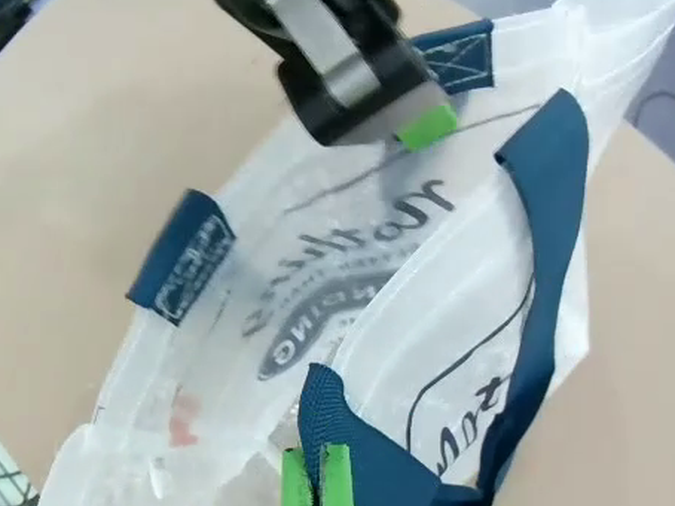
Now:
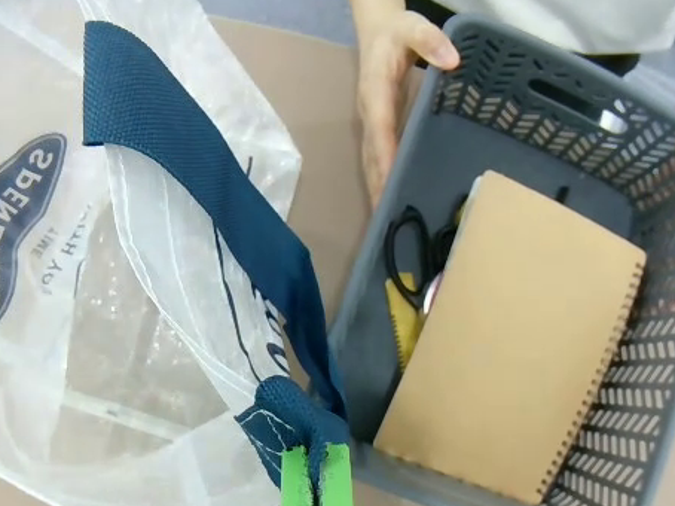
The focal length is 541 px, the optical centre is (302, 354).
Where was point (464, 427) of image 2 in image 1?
out of view
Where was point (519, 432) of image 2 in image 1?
out of view
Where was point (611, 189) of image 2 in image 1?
out of view
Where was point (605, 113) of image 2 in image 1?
out of view
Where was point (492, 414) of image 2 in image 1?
out of view
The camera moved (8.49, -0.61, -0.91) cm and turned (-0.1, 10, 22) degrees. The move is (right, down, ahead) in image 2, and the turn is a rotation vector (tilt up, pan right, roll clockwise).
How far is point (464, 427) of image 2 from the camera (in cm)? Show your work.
In image 1: out of view, so can't triangulate
Estimated depth ≈ 39.5 cm
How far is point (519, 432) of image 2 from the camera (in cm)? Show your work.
In image 1: out of view, so can't triangulate
Estimated depth ≈ 39.2 cm
